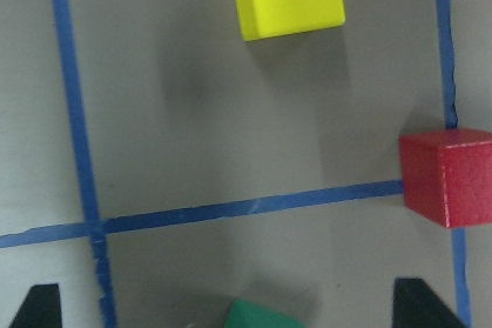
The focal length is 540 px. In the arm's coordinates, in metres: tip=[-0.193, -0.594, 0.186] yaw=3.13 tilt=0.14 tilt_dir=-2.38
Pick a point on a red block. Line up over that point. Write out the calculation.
Red block: at (460, 174)
Where the gripper would land: (173, 182)
Gap right in the picture ≈ 0.163 m
Gap up in the picture ≈ 0.007 m
Picture right, in the arm's axes = (cos(yaw), sin(yaw)) = (cos(3.13), sin(3.13)) = (-1.000, 0.012)
Picture up, in the arm's axes = (-sin(yaw), cos(yaw)) = (-0.012, -1.000)
Move = gap right × picture right + gap up × picture up = 0.163 × (-1.000, 0.012) + 0.007 × (-0.012, -1.000) = (-0.163, -0.005) m
Target = tip + move = (-0.193, -0.594) + (-0.163, -0.005) = (-0.356, -0.599) m
Distance to move = √((-0.163)² + (-0.005)²) = 0.163 m
Lined up before moving (within 0.02 m)? 0.163 ≥ 0.02, so no
